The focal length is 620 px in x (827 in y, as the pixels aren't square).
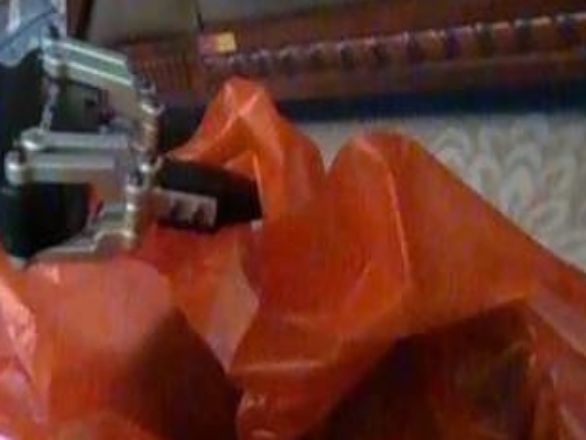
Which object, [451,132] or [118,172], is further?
[451,132]

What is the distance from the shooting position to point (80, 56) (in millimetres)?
284

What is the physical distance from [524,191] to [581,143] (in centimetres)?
8.7

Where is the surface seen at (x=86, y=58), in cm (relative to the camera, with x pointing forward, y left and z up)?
(28.6, 9.6, 5.6)

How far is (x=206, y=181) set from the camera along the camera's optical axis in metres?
0.272

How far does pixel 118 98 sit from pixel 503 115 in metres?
0.665

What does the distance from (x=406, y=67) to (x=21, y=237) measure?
2.016ft

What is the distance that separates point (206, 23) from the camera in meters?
0.870

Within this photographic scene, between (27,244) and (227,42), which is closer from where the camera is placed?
(27,244)

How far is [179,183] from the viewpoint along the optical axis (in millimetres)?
266

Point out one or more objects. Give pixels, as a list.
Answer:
- bag [429,360]

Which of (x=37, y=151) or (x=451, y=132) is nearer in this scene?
(x=37, y=151)

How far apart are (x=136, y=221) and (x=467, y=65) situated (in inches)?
22.81

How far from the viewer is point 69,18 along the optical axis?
929mm

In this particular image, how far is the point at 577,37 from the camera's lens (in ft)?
2.280

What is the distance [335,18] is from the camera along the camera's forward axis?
796 mm

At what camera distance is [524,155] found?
0.793 meters

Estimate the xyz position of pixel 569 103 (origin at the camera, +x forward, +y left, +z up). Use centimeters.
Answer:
(82.8, -34.0, 10.5)
